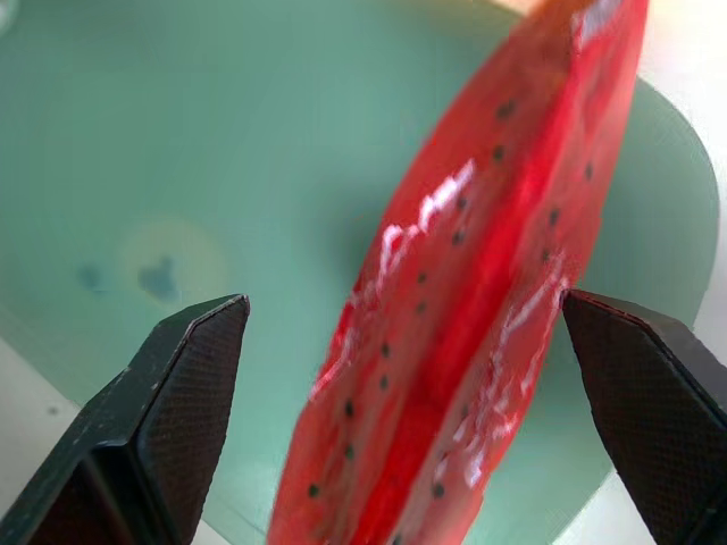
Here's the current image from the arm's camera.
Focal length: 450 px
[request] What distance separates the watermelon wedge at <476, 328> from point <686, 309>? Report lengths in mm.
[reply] approx 101 mm
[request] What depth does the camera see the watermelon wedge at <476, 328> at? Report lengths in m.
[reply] The depth is 0.087 m.
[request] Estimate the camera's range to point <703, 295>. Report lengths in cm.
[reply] 14.3 cm from the camera.
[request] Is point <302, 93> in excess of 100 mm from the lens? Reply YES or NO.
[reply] YES.
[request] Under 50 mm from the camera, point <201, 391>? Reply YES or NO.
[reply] NO.
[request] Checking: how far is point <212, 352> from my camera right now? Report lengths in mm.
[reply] It's 82 mm away.
